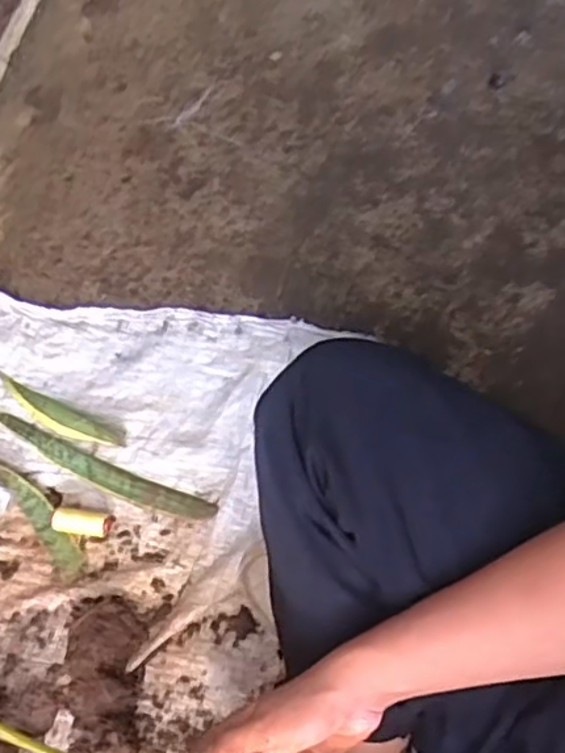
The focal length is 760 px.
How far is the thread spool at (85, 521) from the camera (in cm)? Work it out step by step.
Endpoints: (51, 518), (110, 527)
True size ~ 5.9 cm
Size in pixels = sqrt((110 - 51)**2 + (527 - 518)**2) = 60 px
Distance from the camera = focal length * true size / size in pixels = 760 * 5.9 / 60 = 74.7 cm
